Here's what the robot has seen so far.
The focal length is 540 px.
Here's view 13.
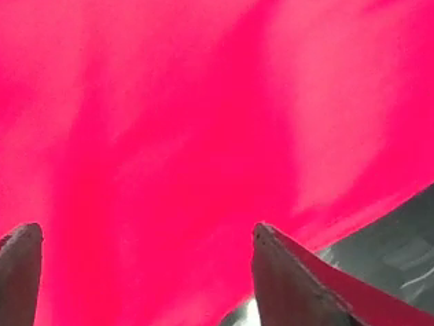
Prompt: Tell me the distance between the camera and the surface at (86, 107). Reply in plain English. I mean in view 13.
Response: 327 millimeters from the camera.

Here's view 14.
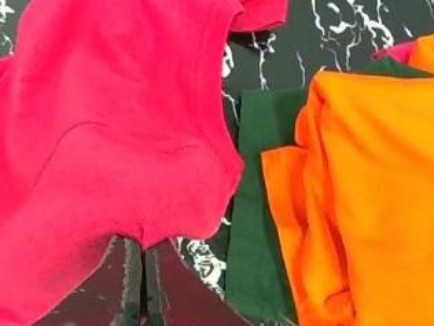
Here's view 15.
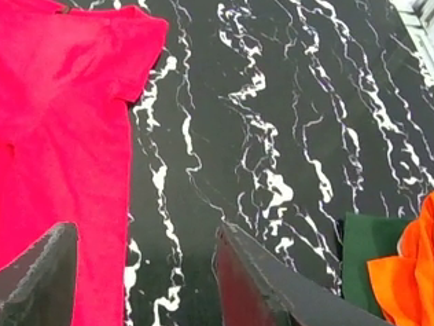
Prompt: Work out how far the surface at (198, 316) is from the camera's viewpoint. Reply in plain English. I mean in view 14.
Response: It's 84 millimeters away.

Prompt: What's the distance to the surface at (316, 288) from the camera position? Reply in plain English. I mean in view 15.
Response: Depth: 102 millimeters.

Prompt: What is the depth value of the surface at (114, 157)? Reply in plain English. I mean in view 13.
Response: Maybe 323 millimeters.

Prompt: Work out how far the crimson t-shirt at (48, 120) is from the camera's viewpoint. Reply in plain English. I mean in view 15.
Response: Estimated at 509 millimeters.

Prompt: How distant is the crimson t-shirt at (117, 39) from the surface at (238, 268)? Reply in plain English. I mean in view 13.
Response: roughly 158 millimeters

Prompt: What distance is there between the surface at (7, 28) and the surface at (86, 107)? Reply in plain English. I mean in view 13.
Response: It comes to 75 millimeters.

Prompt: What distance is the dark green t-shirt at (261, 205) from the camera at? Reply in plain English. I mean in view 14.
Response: Its depth is about 422 millimeters.

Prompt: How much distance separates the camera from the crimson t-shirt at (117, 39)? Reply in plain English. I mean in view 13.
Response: The camera is 332 millimeters from the crimson t-shirt at (117, 39).

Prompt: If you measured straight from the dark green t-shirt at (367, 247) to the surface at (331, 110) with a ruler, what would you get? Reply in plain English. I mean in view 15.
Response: My estimate is 184 millimeters.

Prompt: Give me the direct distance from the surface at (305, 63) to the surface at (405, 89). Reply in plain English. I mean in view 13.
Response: Just about 59 millimeters.

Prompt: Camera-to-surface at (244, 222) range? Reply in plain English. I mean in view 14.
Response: About 420 millimeters from the camera.

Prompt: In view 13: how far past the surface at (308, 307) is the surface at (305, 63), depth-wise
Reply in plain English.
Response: The surface at (305, 63) is 227 millimeters farther back.

